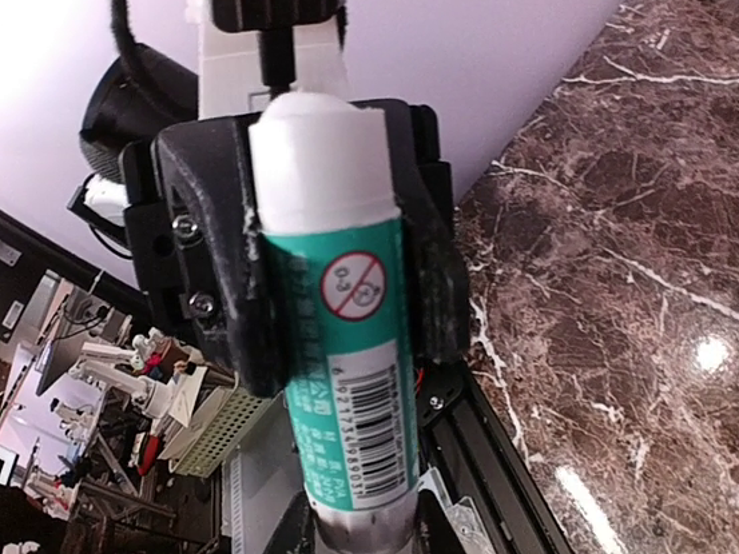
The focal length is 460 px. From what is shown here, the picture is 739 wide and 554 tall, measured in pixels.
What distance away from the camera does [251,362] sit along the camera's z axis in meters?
0.061

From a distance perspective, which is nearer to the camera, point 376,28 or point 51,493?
point 376,28

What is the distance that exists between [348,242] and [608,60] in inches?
23.91

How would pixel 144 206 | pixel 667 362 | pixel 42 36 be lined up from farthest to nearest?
pixel 42 36 → pixel 667 362 → pixel 144 206

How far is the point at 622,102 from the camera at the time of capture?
1.482 ft

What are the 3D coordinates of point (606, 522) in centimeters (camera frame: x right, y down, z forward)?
(17.0, 17.5, 26.5)

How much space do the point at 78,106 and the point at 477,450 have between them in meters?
0.625

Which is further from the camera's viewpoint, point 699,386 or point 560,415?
point 560,415

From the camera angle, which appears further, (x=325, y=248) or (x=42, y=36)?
(x=42, y=36)

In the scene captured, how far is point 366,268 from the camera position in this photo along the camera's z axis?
66 mm

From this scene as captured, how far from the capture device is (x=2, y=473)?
7.224 ft

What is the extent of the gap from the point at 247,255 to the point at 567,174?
49.2cm

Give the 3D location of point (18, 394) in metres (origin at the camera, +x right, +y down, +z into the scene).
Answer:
(-2.898, 0.973, 2.927)

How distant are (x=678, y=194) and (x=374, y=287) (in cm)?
39.9

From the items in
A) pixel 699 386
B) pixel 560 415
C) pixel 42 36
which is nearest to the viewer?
pixel 699 386

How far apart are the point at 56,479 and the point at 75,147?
301.8 cm

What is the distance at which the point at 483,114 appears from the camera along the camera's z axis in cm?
60.4

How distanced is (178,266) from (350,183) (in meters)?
0.087

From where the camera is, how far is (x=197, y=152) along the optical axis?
0.312 feet

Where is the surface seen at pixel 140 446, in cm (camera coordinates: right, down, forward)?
(-140.1, 104.4, 244.7)

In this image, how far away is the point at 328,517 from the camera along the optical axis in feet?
0.265

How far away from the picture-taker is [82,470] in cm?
271.8

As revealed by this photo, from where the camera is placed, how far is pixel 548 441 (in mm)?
342
